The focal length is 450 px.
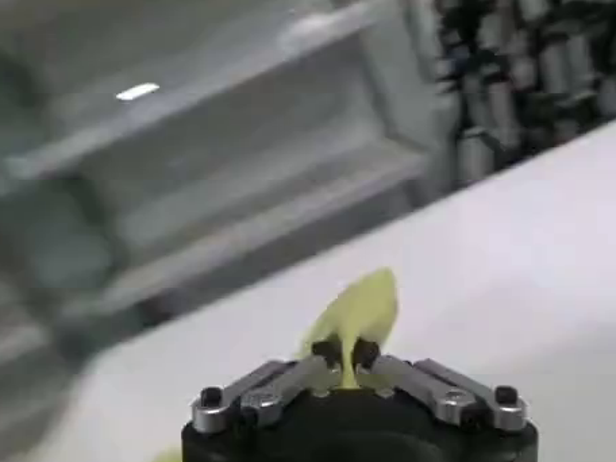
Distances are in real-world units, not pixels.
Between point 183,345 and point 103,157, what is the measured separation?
0.98 metres

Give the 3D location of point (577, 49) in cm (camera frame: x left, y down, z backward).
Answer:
(-78.5, -52.9, -128.2)

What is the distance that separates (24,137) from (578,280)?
142.3cm

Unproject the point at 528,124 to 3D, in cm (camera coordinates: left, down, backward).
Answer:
(-58.7, -28.2, -117.3)

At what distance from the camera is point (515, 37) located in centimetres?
115.4

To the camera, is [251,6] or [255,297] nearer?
[255,297]

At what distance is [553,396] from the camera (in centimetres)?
30.7

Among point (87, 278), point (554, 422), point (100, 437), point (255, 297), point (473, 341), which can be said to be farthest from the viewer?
point (87, 278)

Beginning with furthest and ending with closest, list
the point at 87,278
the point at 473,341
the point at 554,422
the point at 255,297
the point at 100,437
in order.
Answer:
the point at 87,278, the point at 255,297, the point at 100,437, the point at 473,341, the point at 554,422

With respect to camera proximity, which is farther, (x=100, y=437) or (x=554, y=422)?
(x=100, y=437)

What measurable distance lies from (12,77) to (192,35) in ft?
1.70

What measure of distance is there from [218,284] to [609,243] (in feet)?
4.11

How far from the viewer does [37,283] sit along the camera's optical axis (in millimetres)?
986

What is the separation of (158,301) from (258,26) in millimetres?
932

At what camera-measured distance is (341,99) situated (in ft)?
4.63

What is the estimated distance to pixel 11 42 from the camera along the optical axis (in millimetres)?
1269

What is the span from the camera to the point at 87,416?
0.53 metres

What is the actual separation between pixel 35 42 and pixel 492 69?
1262 millimetres

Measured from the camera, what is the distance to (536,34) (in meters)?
1.18

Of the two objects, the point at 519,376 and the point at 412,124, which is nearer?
the point at 519,376

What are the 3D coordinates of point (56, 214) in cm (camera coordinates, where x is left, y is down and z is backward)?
(69.0, -4.6, -123.0)

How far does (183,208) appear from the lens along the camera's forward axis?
145.0 cm

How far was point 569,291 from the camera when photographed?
1.287 ft
